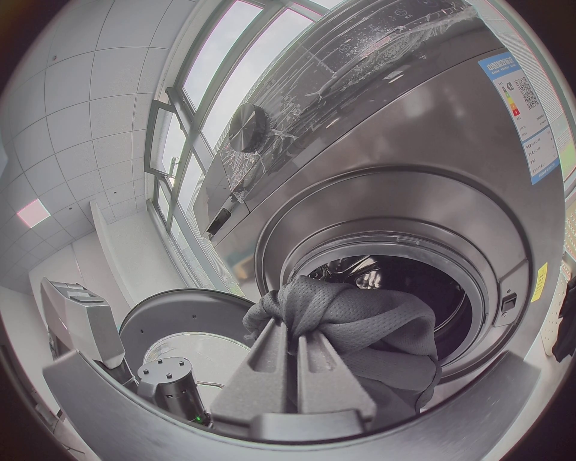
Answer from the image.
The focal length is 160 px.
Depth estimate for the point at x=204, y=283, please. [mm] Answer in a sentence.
From the viewpoint of this photo, the point at x=204, y=283 is 2825 mm away.
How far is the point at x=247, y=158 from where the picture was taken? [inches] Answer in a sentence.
The point at x=247, y=158 is at a depth of 7.2 in.
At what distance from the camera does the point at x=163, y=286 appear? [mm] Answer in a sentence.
The point at x=163, y=286 sits 2563 mm from the camera.
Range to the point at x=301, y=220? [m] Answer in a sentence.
In this image, the depth of the point at x=301, y=220 is roughly 0.195 m.
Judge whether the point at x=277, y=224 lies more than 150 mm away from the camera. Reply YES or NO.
YES.
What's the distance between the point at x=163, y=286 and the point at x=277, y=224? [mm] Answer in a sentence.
The point at x=163, y=286 and the point at x=277, y=224 sit about 3652 mm from each other.
